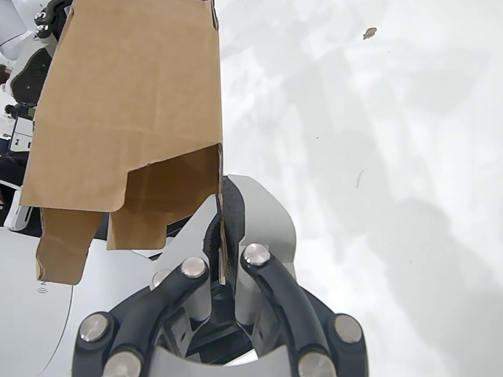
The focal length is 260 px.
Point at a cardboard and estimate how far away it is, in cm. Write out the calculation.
Position in the image: (127, 139)
Opposite edges: (35, 127), (221, 120)
Apparent size = sqrt((221 - 35)^2 + (127 - 120)^2) = 186 px
Real size: about 7.7 cm
Distance from the camera = focal length * real size / apparent size = 260 * 7.7 / 186 = 10.8 cm
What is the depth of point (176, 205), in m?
0.172
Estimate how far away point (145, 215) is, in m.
0.165
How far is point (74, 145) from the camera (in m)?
0.107
